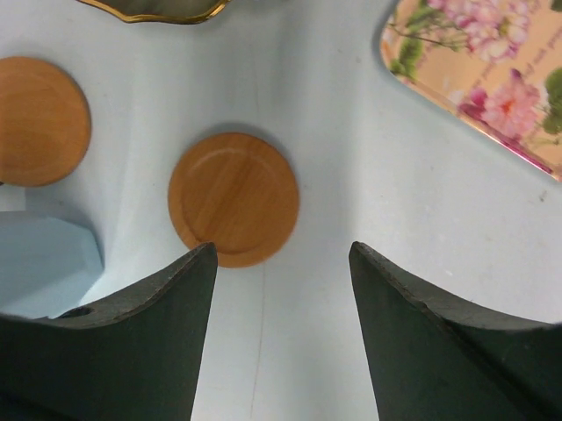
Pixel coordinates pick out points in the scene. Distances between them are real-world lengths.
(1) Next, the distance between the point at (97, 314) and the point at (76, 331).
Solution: 2.4 centimeters
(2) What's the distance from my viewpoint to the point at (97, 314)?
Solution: 7.4 centimeters
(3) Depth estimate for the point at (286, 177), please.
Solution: 22.1 centimeters
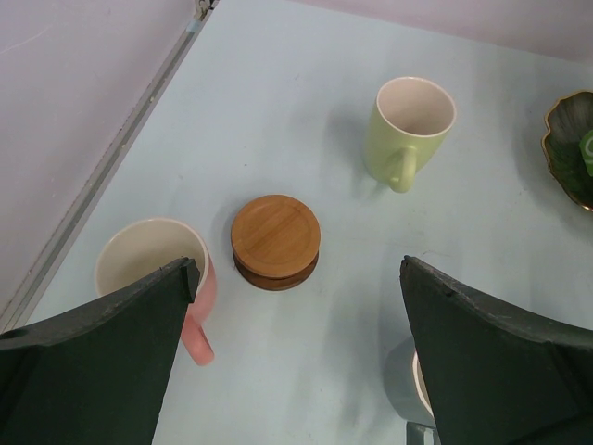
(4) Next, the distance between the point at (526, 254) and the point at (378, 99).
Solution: 23.9 centimeters
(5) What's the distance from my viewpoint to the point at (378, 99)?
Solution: 36.8 centimeters
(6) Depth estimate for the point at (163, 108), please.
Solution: 47.0 centimeters
